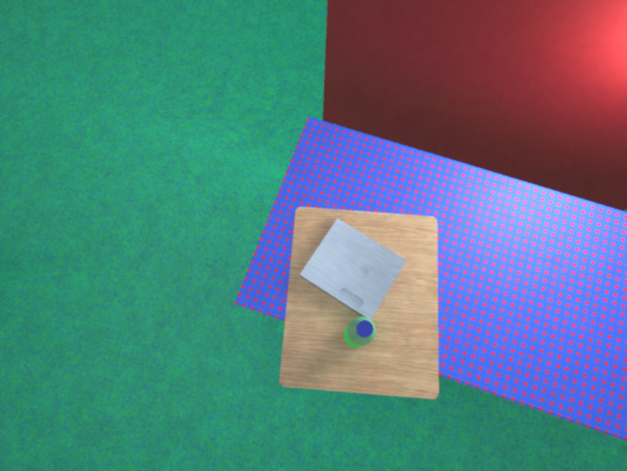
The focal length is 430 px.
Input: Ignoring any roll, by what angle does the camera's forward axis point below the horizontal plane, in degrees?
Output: 73
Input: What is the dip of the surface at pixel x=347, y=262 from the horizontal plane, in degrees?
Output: 0
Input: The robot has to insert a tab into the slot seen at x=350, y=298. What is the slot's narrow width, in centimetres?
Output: 2
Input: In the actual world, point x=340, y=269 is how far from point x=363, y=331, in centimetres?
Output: 21
